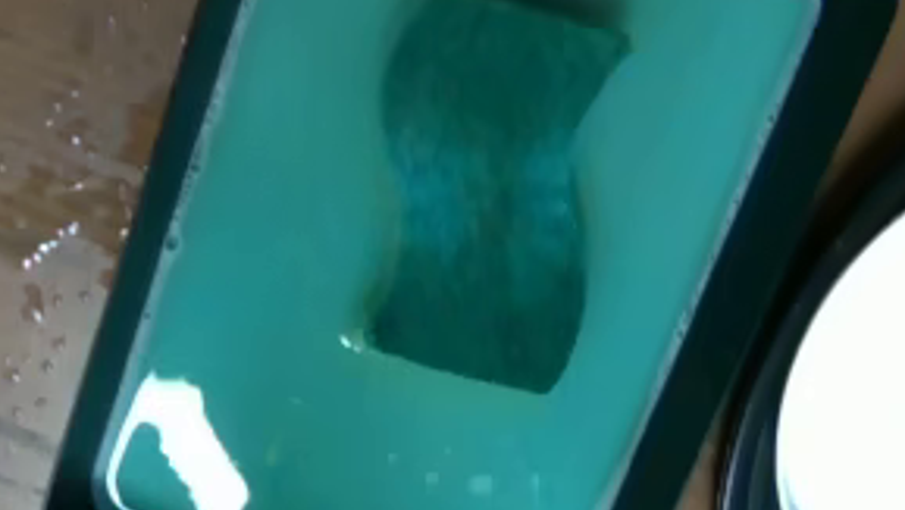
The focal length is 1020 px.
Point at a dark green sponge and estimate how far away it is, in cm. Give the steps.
Position in the image: (499, 70)
Edges: (455, 372), (515, 1)
Apparent size = √((515 - 455)² + (372 - 1)²) = 376 px
Real size ≈ 11.5 cm
Distance = focal length × real size / apparent size = 1020 × 11.5 / 376 = 31.2 cm
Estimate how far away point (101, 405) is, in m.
0.347
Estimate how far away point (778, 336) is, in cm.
33.7
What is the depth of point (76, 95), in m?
0.329
